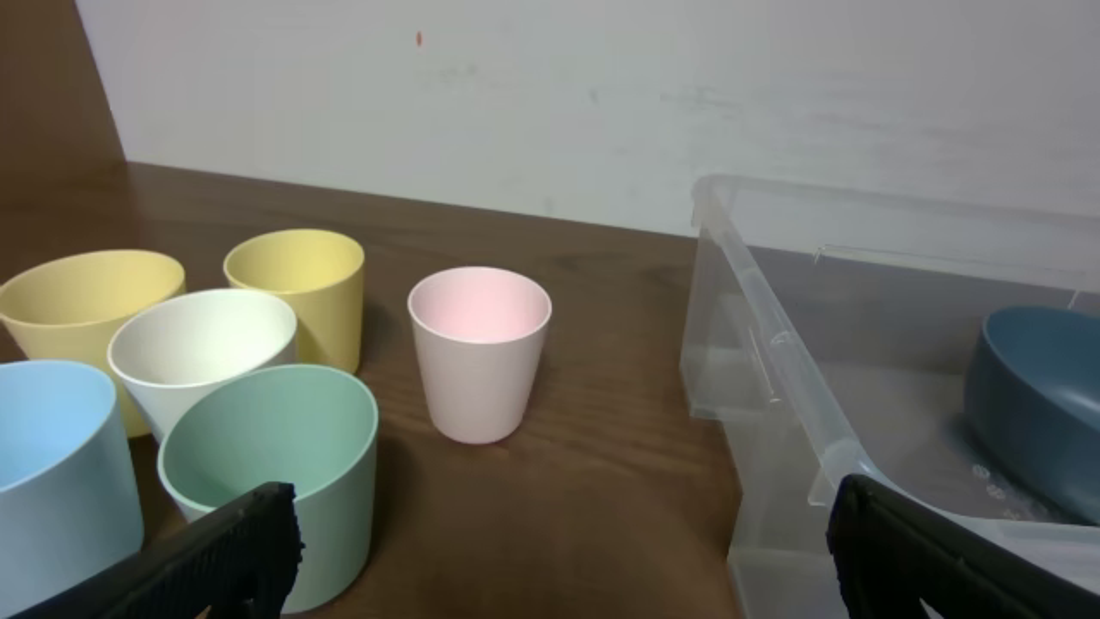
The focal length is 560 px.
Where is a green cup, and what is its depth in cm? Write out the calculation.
Position in the image: (281, 427)
Opposite edges: (212, 392), (368, 540)
Size in pixels = √((368 - 212)² + (540 - 392)²) = 215 px
Physical size ≈ 9.1 cm
Distance from the camera = focal length × physical size / size in pixels = 560 × 9.1 / 215 = 23.7 cm
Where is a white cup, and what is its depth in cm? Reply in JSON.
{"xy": [215, 334], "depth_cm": 29.1}
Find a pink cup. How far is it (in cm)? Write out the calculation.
Position in the image: (478, 308)
Opposite edges: (472, 267), (504, 436)
Size in pixels = √((504 - 472)² + (436 - 267)²) = 172 px
Physical size ≈ 10.1 cm
Distance from the camera = focal length × physical size / size in pixels = 560 × 10.1 / 172 = 32.9 cm
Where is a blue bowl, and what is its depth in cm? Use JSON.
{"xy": [1044, 353], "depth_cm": 38.6}
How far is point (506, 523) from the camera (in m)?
0.287
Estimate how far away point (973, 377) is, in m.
0.360
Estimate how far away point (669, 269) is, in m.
0.544
